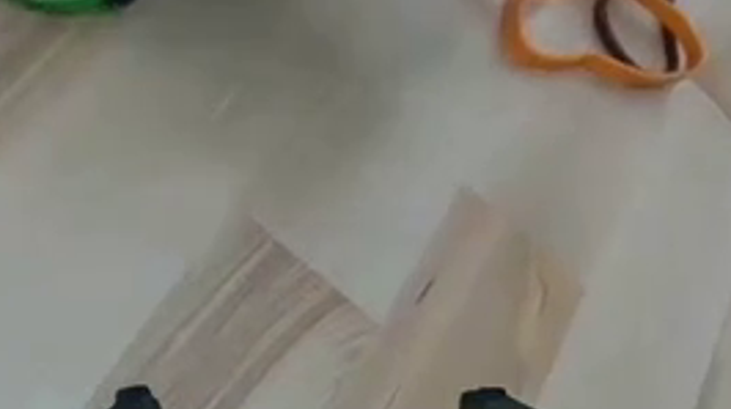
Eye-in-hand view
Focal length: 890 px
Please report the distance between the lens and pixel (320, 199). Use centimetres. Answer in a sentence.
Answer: The camera sees pixel (320, 199) at a depth of 20.8 cm.
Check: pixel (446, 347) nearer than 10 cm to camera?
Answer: No
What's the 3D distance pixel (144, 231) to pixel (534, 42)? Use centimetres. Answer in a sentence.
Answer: The direct distance between pixel (144, 231) and pixel (534, 42) works out to 13.5 cm.
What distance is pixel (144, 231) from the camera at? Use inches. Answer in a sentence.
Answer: The distance between the lens and pixel (144, 231) is 7.2 in.
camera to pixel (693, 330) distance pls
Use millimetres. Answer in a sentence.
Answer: The camera sees pixel (693, 330) at a depth of 258 mm.
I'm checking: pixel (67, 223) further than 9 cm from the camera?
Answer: Yes
